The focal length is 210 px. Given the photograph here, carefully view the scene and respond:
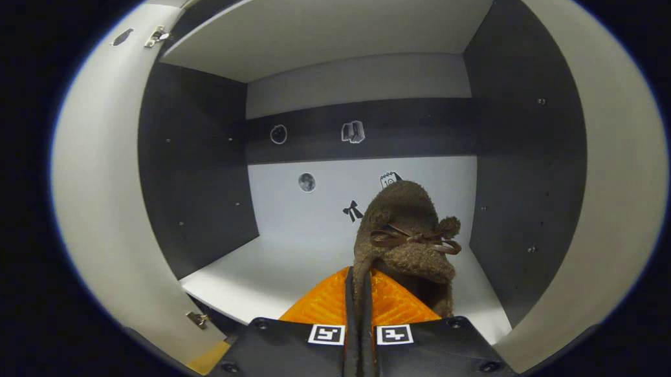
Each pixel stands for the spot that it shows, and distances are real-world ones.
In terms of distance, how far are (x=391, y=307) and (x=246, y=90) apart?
1.741ft

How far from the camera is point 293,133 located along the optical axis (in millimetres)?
400

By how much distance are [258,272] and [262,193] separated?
0.206 metres

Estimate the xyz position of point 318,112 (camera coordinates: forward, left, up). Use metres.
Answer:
(0.373, 0.035, 0.166)

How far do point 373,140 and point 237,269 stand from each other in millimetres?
375

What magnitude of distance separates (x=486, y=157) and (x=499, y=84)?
0.138 metres

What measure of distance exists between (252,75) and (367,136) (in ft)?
1.007

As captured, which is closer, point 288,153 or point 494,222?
point 494,222

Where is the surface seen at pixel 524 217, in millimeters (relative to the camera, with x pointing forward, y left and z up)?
(145, -194, -38)

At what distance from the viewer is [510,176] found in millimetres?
182

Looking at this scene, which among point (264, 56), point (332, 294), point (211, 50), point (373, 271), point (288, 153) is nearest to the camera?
point (332, 294)

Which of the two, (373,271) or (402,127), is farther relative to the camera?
(402,127)

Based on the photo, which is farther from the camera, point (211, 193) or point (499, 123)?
point (211, 193)

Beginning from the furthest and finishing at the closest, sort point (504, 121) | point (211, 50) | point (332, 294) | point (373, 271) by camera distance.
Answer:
point (211, 50), point (504, 121), point (373, 271), point (332, 294)

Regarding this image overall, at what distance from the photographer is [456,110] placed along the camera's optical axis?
0.293 metres

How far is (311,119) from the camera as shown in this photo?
38.1cm

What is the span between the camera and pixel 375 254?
0.135 metres

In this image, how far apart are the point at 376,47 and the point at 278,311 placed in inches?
19.75

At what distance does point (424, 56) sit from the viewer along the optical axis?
0.929 ft

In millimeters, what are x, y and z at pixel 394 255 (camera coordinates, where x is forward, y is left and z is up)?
(127, -38, -51)

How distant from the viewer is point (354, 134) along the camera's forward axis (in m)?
0.361

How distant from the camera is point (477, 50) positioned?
0.188 metres

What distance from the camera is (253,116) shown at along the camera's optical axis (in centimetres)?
42.4
